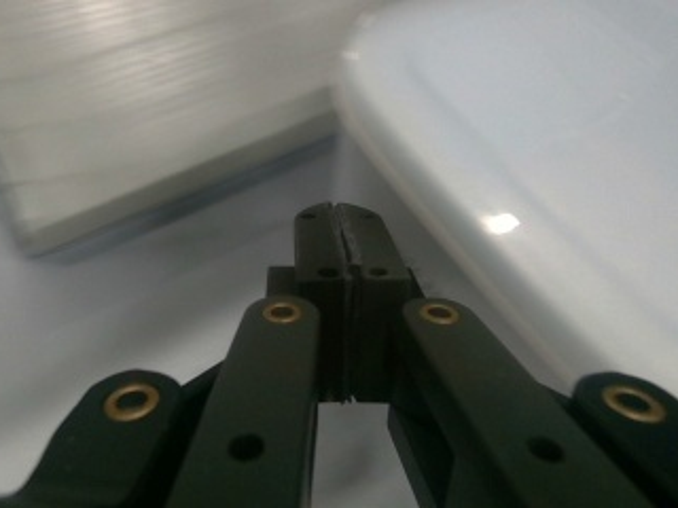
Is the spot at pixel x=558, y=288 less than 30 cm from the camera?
yes
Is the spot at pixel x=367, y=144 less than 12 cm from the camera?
no
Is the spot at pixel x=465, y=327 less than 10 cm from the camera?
yes
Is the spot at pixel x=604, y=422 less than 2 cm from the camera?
no
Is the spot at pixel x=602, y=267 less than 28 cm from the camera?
yes
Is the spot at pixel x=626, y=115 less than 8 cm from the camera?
no
